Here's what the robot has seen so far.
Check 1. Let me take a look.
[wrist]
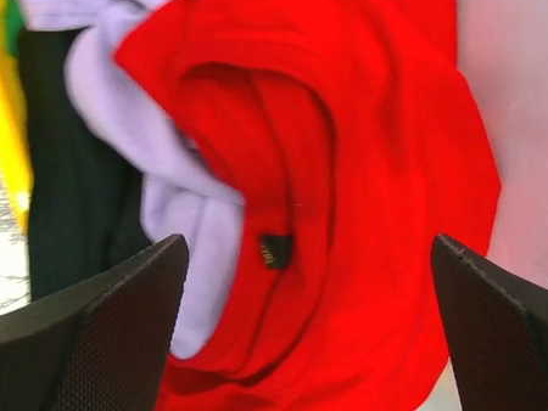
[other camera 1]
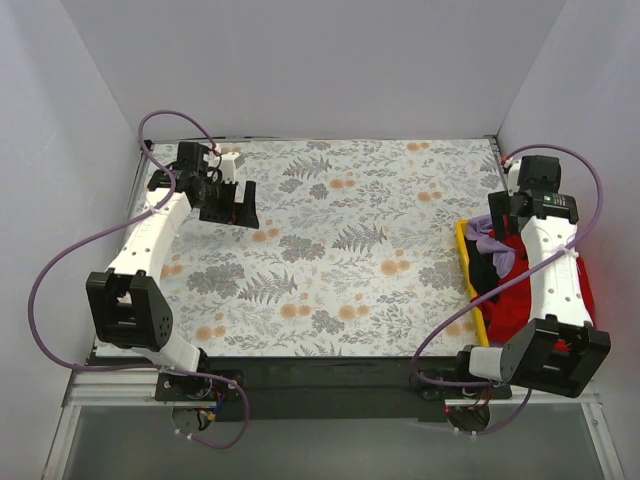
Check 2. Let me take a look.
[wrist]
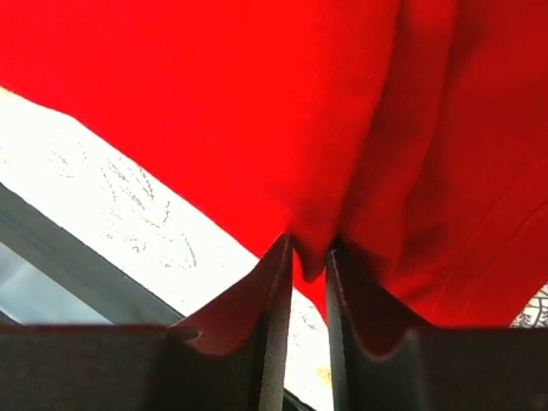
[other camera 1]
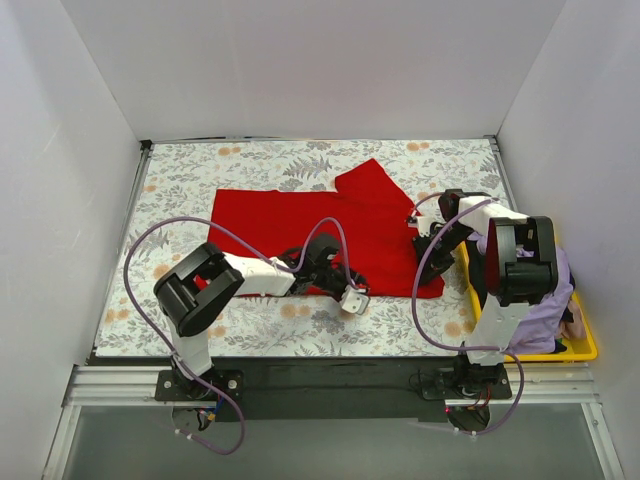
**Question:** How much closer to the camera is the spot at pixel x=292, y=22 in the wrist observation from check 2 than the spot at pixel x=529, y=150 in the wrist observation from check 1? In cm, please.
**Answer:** 14.4

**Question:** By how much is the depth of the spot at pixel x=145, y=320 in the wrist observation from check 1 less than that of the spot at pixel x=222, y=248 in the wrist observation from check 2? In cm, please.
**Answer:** 9.7

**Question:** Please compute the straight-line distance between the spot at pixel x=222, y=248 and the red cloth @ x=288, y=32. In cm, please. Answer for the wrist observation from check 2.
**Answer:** 13.2

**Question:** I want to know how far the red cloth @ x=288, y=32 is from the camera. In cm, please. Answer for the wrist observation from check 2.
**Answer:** 9.7

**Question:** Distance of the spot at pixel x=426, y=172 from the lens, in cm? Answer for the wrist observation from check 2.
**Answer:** 11.4

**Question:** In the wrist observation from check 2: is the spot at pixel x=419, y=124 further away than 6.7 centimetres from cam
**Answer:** yes

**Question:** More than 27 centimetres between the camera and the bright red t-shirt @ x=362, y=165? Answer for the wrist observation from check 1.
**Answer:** no

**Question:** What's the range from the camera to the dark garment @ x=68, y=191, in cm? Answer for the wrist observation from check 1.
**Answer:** 23.8

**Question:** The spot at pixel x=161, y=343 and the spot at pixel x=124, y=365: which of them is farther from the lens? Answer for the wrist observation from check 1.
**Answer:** spot at pixel x=161, y=343

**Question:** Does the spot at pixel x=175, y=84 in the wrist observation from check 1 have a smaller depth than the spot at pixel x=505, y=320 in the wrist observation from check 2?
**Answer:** no

